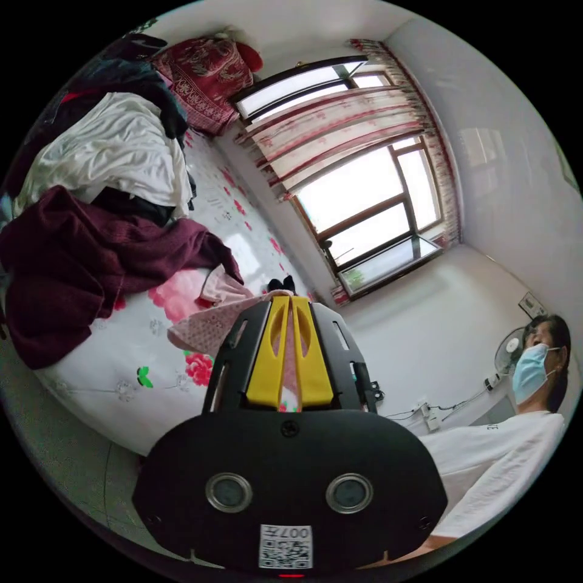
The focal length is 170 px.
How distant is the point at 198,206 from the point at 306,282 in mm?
1622

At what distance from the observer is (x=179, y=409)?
0.866 ft

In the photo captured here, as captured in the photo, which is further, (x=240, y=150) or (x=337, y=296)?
(x=337, y=296)

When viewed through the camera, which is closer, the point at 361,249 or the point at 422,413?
the point at 422,413

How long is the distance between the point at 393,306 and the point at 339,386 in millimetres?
2275

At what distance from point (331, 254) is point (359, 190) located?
0.95m

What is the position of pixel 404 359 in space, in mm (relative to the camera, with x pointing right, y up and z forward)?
(1152, -654, 1477)

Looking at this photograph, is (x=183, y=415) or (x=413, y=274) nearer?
(x=183, y=415)

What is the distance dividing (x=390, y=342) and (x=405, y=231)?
5.568ft

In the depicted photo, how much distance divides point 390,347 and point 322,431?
6.586 feet

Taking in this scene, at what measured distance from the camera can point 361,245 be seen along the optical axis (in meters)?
2.29

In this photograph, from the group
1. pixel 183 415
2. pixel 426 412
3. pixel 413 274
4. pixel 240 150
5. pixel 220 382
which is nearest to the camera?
pixel 220 382

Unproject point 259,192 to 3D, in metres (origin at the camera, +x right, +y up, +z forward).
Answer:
(-0.369, 1.135, 1.639)

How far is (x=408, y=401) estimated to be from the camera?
1.18 meters

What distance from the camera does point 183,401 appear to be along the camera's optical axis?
0.28 m

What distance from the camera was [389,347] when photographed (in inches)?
65.92

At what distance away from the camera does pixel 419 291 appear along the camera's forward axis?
1837 mm

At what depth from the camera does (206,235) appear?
52.8 cm

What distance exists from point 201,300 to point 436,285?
2447 mm

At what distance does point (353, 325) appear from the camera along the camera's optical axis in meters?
2.15

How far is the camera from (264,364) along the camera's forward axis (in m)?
0.07

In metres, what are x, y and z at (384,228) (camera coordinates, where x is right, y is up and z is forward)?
(1.313, 0.983, 2.161)

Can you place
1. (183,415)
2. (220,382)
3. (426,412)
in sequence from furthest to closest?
(426,412) > (183,415) > (220,382)
